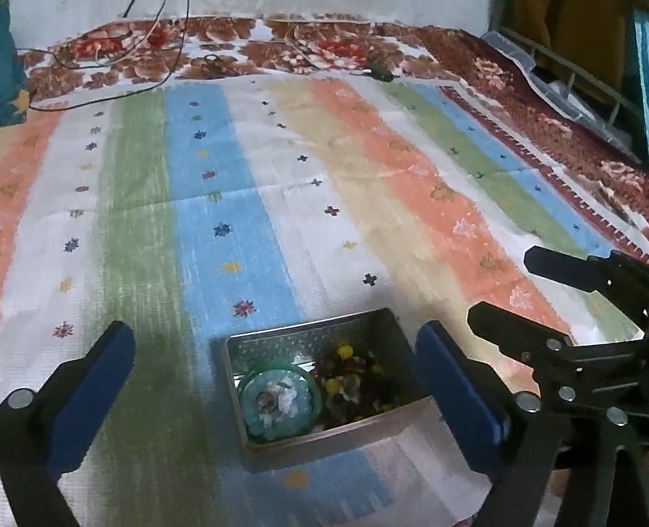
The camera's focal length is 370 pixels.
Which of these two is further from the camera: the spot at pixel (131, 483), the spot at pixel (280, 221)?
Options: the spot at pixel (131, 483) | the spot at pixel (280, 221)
the spot at pixel (280, 221)
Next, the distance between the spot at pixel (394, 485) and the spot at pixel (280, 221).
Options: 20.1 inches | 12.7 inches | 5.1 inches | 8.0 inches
12.7 inches
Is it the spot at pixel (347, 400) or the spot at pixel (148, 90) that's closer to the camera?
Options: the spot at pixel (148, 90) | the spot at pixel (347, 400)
the spot at pixel (347, 400)
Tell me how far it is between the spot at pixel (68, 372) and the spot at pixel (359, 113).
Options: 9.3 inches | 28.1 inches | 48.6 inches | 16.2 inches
28.1 inches
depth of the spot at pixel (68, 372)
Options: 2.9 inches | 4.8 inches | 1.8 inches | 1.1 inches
2.9 inches
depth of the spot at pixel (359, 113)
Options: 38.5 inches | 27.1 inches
27.1 inches
